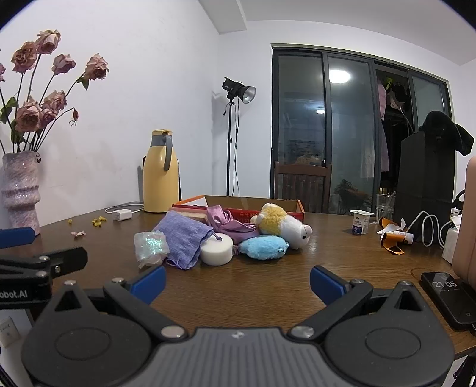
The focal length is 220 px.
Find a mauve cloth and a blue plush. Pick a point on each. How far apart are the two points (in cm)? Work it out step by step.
Mauve cloth: pixel (186, 234), depth ≈ 37.8 cm
Blue plush: pixel (261, 247), depth ≈ 38.1 cm
Gap in the image plane ≈ 13.4 cm
Depth gap = 38.1 - 37.8 = 0.3 cm
Total distance = √(gap in the image plane² + depth gap²) = √(13.4² + 0.3²) = 13.4 cm
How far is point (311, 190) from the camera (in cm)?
149.9
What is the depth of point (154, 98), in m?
1.110
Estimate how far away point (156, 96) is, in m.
1.122
